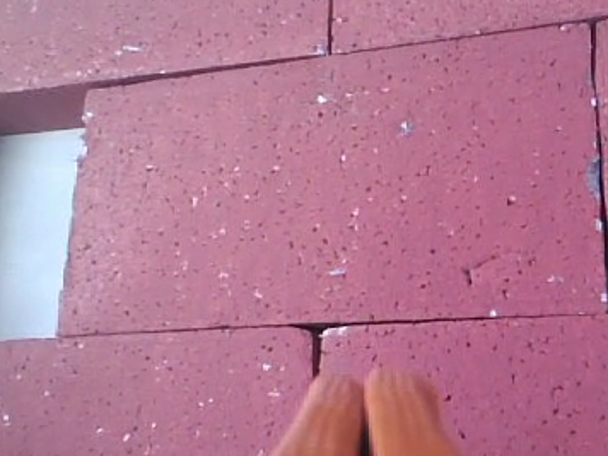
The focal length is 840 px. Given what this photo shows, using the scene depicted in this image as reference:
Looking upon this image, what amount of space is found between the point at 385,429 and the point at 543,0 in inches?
11.10

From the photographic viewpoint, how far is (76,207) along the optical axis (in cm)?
40.2

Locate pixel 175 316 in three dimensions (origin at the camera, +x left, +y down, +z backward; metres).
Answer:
(0.055, 0.038, -0.367)

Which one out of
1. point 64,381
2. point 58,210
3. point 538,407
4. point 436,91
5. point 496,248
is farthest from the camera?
point 58,210

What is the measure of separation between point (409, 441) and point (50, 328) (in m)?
0.376

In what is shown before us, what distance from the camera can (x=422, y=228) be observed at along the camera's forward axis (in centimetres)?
33.4

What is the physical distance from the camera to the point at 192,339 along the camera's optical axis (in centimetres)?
36.1

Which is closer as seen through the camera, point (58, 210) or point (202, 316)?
point (202, 316)

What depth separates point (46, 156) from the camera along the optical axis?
18.66 inches

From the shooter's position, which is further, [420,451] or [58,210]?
[58,210]

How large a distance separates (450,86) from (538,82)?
3.6 centimetres

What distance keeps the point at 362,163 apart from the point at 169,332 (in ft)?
0.359

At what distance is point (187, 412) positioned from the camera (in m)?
0.353

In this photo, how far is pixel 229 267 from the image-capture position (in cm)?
36.3

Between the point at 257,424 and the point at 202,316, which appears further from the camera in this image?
the point at 202,316

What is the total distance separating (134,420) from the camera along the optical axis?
362mm

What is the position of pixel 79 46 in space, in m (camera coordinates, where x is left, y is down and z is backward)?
(0.111, -0.090, -0.428)

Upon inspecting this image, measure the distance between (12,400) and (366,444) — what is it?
324 mm

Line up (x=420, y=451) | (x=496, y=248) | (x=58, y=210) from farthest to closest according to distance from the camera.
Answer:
(x=58, y=210)
(x=496, y=248)
(x=420, y=451)

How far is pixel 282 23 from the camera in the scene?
1.263ft

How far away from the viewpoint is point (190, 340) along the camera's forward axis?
1.186 feet

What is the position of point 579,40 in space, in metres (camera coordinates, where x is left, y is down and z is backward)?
(-0.110, -0.075, -0.328)

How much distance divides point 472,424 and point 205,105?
0.187 m
